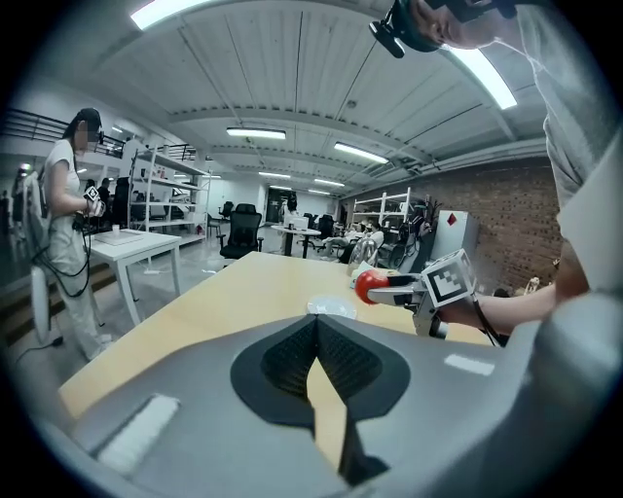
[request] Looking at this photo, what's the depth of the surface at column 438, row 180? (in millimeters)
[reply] 2490 mm
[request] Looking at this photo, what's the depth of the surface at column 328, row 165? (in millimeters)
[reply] 4170 mm
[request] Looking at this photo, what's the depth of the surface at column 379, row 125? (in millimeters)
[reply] 2056 mm
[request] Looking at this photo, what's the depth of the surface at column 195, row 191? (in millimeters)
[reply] 3211 mm
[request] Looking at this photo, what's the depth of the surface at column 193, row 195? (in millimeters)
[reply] 3219 mm
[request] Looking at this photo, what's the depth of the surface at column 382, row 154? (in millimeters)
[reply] 3079 mm
